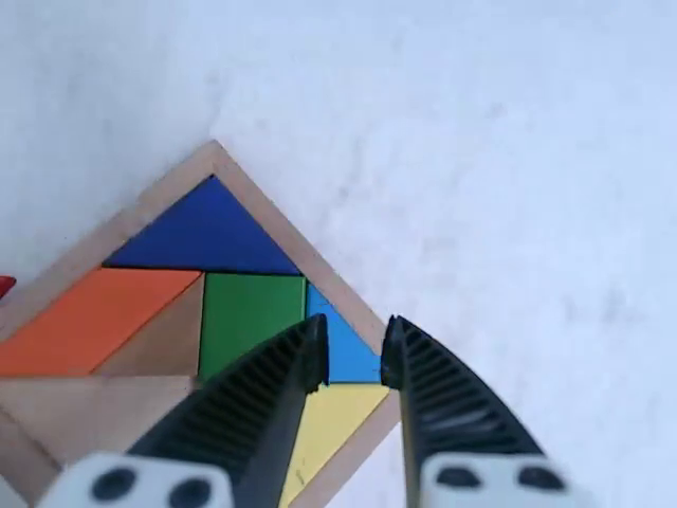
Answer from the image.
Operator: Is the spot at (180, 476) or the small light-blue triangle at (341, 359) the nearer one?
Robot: The spot at (180, 476).
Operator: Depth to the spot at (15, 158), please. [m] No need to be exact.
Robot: 0.17 metres.
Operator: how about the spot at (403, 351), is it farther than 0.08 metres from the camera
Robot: Yes.
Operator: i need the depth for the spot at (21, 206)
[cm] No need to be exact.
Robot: 16 centimetres.
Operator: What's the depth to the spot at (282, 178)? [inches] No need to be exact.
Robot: 7 inches.
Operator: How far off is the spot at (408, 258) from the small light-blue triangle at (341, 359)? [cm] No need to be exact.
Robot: 5 centimetres.
